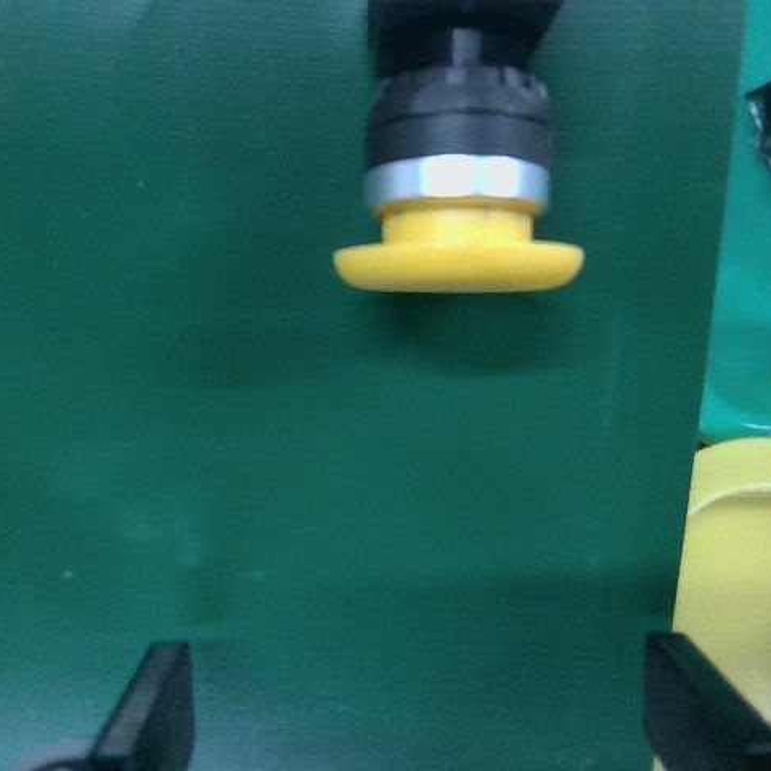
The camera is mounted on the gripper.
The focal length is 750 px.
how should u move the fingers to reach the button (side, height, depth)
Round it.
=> right: 0 centimetres, up: 9 centimetres, back: 4 centimetres
